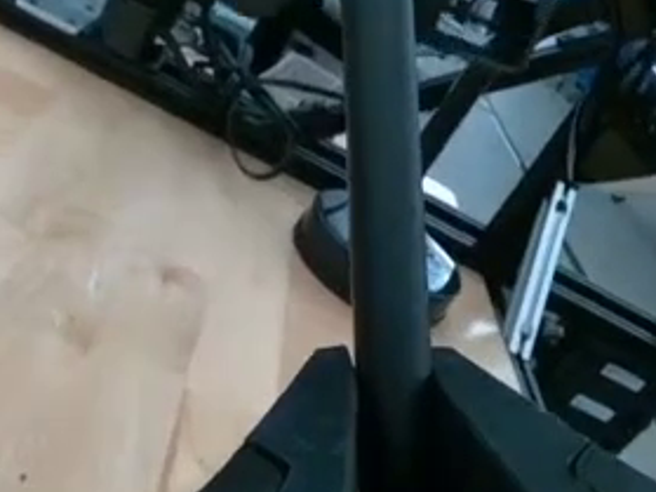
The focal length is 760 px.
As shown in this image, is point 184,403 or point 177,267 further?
point 177,267

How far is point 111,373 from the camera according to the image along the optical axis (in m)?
0.337

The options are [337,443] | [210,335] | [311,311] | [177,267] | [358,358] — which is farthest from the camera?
[311,311]

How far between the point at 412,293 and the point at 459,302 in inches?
20.19

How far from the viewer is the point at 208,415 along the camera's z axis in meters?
0.348

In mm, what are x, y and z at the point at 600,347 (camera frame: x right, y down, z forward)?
(247, 92, 693)

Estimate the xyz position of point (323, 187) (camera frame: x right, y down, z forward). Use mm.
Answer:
(-4, -48, 627)

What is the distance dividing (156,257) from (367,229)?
345mm

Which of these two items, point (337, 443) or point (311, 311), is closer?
point (337, 443)

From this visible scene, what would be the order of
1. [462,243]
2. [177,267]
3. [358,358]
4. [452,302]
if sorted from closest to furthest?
[358,358] < [177,267] < [452,302] < [462,243]

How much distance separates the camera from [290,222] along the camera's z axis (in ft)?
1.816

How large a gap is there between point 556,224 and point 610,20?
22.1 centimetres

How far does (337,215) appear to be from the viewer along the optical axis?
0.543 metres

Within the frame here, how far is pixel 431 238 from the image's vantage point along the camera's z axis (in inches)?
23.86

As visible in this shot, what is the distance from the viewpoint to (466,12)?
24.5 centimetres

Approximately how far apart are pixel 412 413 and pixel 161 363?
0.283 meters

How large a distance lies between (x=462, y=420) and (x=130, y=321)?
0.312 m

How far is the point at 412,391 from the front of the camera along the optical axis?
9.4 cm

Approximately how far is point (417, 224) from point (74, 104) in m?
0.477

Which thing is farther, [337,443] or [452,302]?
[452,302]

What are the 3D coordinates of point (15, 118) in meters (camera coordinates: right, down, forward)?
(-0.194, -0.079, 0.469)

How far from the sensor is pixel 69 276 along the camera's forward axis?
0.376 meters

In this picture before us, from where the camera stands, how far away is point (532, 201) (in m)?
0.635
